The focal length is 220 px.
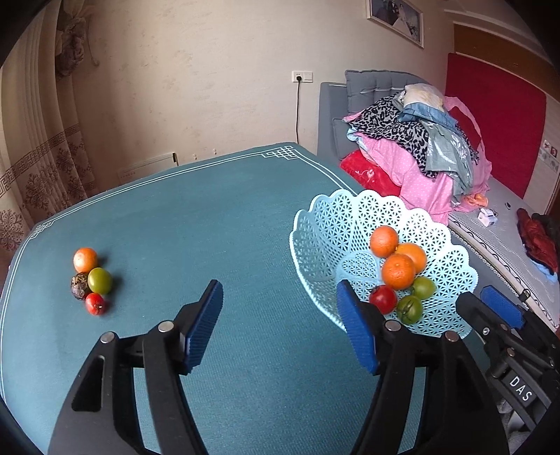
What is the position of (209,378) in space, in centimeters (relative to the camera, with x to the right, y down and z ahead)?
(-5.9, 12.9, 14.8)

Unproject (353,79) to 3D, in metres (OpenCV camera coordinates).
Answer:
(0.552, -1.099, 1.223)

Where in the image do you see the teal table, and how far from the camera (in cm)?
[210,210], 32.1 cm

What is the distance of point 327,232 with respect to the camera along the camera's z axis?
0.248 m

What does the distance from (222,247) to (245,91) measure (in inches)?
51.97

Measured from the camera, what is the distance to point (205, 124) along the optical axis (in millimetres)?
1211

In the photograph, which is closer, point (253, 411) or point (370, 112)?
point (253, 411)

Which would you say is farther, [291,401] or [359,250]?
[359,250]

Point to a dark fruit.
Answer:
[79,285]

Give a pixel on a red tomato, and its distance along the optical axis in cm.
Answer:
[383,298], 17.3 cm

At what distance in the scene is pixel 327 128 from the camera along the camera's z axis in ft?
4.921

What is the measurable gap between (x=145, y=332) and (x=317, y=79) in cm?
176.2

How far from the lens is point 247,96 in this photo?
1214mm

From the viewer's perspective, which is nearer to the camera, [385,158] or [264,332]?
[264,332]

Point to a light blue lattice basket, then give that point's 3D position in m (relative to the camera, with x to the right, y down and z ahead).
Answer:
[350,217], at (0.093, -0.016, 0.264)

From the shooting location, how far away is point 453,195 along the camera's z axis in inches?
32.70

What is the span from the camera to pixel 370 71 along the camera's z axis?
123.9 centimetres

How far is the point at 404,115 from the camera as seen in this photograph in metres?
0.999

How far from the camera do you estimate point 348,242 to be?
0.258 metres

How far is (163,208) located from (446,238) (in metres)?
0.424

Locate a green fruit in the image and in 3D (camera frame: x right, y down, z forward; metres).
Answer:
(100, 280), at (-0.209, 0.059, 0.184)

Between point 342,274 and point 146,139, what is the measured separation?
137.3cm
